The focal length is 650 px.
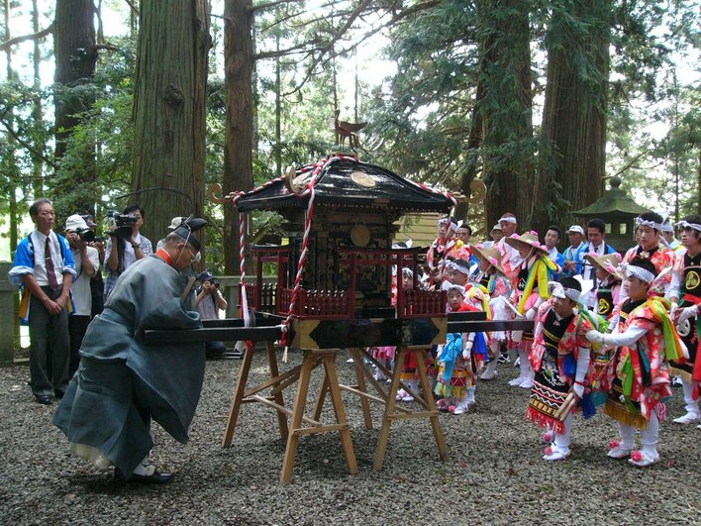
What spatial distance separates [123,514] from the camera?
4012mm

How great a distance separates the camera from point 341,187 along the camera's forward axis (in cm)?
468

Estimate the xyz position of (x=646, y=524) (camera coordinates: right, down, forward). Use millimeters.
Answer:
(1803, 1595, 3971)

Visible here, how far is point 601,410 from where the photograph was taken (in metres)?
6.85

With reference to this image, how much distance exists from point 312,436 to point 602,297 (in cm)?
392

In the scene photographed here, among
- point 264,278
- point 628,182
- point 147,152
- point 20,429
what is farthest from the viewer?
point 628,182

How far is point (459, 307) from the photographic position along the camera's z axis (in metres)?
7.25

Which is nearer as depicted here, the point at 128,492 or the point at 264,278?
the point at 128,492

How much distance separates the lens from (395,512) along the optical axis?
4.10 metres

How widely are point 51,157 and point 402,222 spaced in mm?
7906

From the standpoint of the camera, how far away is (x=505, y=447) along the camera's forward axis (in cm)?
557

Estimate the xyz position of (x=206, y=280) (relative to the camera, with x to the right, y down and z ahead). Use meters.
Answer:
(-1.24, 0.15, 5.62)

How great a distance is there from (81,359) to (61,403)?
32 cm

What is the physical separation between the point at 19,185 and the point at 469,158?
8.63 metres

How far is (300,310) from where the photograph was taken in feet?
15.1

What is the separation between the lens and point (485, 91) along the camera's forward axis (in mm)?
10992

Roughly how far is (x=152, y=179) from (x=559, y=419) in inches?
218

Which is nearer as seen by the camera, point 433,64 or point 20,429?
point 20,429

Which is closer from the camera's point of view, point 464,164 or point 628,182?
point 464,164

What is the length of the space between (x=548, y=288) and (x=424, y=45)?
6.12m

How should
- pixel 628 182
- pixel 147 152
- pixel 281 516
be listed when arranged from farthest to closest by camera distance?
pixel 628 182 > pixel 147 152 > pixel 281 516

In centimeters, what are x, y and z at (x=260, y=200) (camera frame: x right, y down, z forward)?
(-70, -49, 511)

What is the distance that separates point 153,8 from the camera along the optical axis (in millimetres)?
7945
